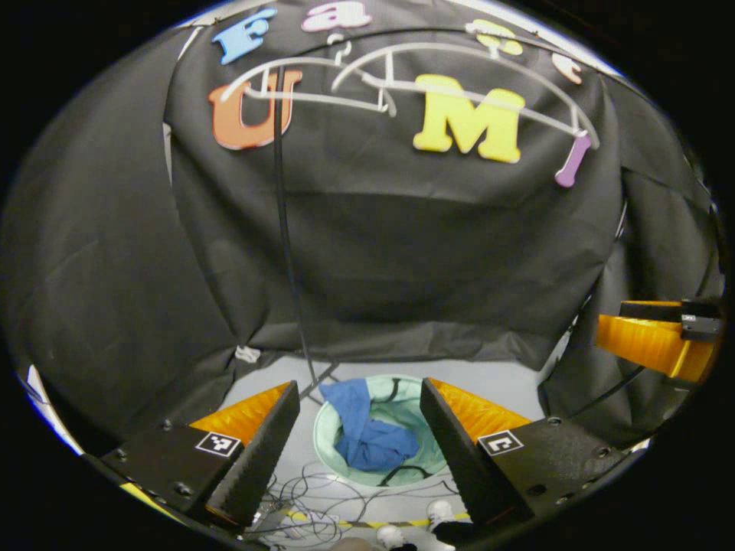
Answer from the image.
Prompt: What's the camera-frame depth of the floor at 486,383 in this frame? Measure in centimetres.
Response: 87.8 centimetres

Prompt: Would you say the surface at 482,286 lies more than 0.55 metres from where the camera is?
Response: yes

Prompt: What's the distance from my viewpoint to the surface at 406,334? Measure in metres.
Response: 0.990 metres

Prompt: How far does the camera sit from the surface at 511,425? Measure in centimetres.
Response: 7.9 centimetres

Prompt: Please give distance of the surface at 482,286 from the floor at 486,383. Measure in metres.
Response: 0.505 metres

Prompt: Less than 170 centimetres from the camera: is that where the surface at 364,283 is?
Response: yes

